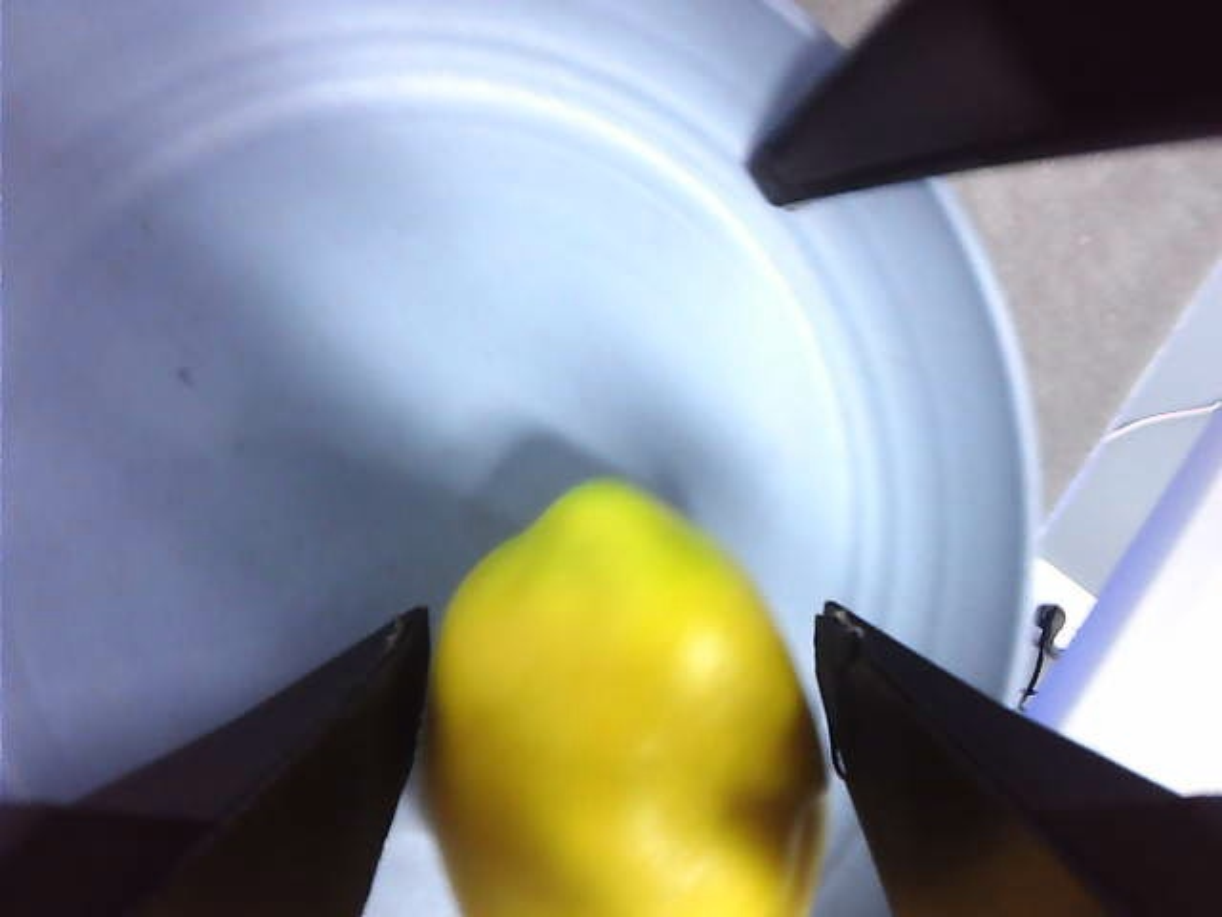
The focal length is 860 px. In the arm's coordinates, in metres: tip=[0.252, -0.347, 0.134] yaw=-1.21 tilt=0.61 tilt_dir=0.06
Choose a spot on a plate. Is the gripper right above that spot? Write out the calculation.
Plate: at (344, 325)
Going straight down, the gripper lands at: (624, 634)
Gap right in the picture ≈ -0.050 m
Gap up in the picture ≈ 0.061 m
Picture right, in the arm's axes = (cos(yaw), sin(yaw)) = (cos(-1.21), sin(-1.21)) = (0.353, -0.936)
Picture up, in the arm's axes = (-sin(yaw), cos(yaw)) = (0.936, 0.353)
Move = gap right × picture right + gap up × picture up = -0.050 × (0.353, -0.936) + 0.061 × (0.936, 0.353) = (0.039, 0.068) m
New position = tip + move = (0.252, -0.347) + (0.039, 0.068) = (0.291, -0.279) m
Distance to move = √(0.039² + 0.068²) = 0.078 m
Lined up (within 0.02 m)? 0.078 ≥ 0.02, so no
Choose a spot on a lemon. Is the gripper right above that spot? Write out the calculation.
Lemon: at (621, 719)
Going straight down, the gripper lands at: (624, 634)
Gap right in the picture ≈ -0.005 m
Gap up in the picture ≈ -0.011 m
Picture right, in the arm's axes = (cos(yaw), sin(yaw)) = (cos(-1.21), sin(-1.21)) = (0.353, -0.936)
Picture up, in the arm's axes = (-sin(yaw), cos(yaw)) = (0.936, 0.353)
Move = gap right × picture right + gap up × picture up = -0.005 × (0.353, -0.936) + (-0.011) × (0.936, 0.353) = (-0.012, 0.001) m
New position = tip + move = (0.252, -0.347) + (-0.012, 0.001) = (0.240, -0.346) m
Distance to move = √((-0.012)² + 0.001²) = 0.012 m
Lined up (within 0.02 m)? 0.012 < 0.02, so yes
